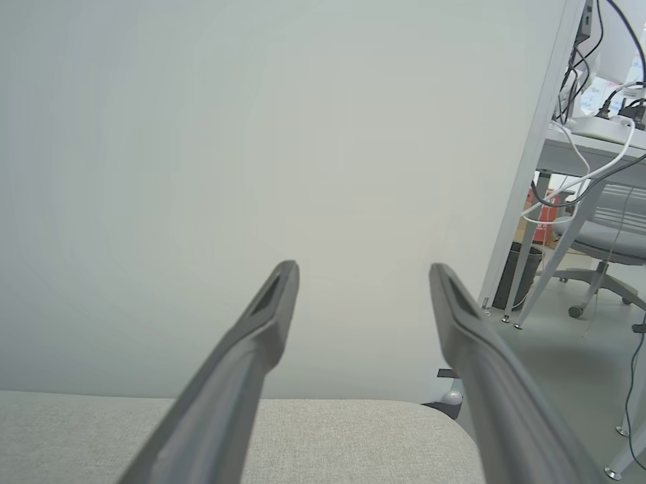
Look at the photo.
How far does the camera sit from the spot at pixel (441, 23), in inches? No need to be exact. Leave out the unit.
16

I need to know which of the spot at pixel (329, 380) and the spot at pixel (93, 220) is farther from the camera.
spot at pixel (329, 380)

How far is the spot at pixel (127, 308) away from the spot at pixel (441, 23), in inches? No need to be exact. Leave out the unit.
25

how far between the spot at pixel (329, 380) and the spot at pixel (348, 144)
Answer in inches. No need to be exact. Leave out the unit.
16

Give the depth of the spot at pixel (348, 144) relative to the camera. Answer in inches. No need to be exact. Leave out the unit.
19

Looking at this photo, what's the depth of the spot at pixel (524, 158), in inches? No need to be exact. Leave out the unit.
19

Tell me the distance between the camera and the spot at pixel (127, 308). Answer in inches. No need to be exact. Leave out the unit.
22

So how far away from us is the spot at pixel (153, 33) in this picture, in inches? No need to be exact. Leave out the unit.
17

